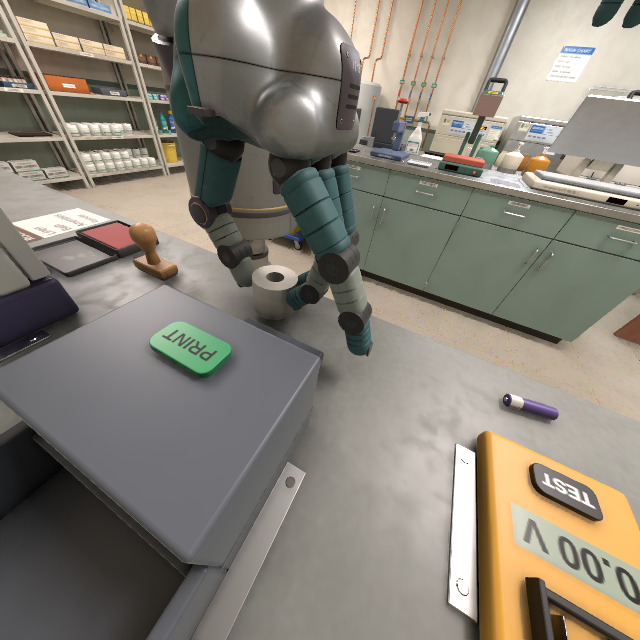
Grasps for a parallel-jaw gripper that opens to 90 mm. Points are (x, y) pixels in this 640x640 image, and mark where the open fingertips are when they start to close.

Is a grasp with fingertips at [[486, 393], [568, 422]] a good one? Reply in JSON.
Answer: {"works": true}

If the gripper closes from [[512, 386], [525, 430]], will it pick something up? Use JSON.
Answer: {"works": true}

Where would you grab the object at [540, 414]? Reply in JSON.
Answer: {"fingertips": [[522, 395], [532, 423]]}

